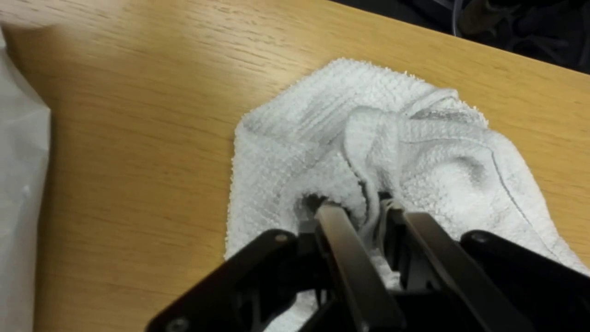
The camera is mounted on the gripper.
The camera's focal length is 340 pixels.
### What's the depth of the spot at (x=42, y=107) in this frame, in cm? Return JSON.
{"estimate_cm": 15.1}

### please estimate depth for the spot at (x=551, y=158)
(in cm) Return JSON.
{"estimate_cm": 22.3}

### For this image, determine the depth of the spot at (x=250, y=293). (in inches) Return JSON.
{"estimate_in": 3.6}

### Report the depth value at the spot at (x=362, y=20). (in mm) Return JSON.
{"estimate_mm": 201}

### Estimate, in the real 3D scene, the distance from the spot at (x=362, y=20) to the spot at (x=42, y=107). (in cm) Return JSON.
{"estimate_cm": 17.1}

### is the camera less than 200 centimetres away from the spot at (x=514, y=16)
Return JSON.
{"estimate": true}

